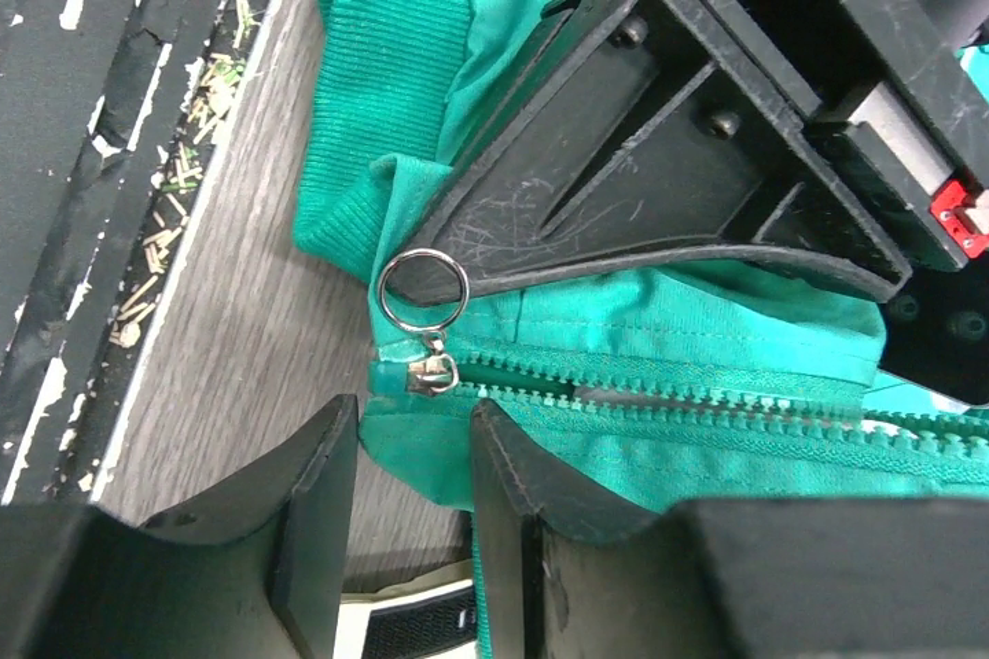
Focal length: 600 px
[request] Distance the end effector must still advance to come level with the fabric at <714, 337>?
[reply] 0.5 cm
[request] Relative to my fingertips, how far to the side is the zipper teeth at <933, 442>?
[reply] Right by 11.0 cm
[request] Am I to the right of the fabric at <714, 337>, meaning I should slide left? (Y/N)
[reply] N
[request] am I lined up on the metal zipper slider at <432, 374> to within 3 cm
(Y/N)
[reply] Y
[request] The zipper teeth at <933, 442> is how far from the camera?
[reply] 12.3 cm
